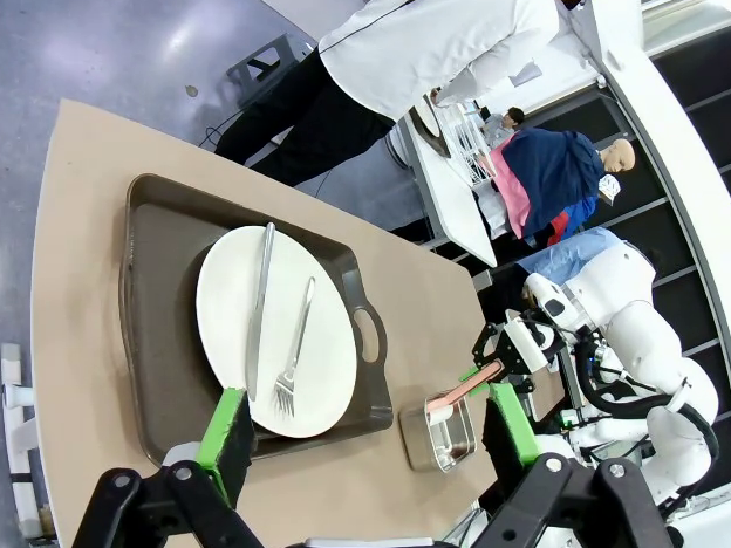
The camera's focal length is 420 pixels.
* **how much farther the round white plate at (x=237, y=309) is than point (x=93, y=379):** 149 millimeters.
* **lens-to-dark tray at (x=155, y=331) distance:** 361 millimeters.
* **point (x=373, y=59) camera depth:** 1005 millimeters.
* **depth margin point (x=36, y=156) over point (x=12, y=309):** 178 millimeters.
* **lens-to-point (x=657, y=295) distance:** 3718 millimeters.
* **direct distance the dark tray at (x=155, y=331)–point (x=275, y=170):** 984 millimeters.
* **closest to lens, point (x=103, y=514) or point (x=275, y=170):** Point (x=103, y=514).
* **the round white plate at (x=237, y=309) to point (x=373, y=59) straight line:** 832 millimeters.
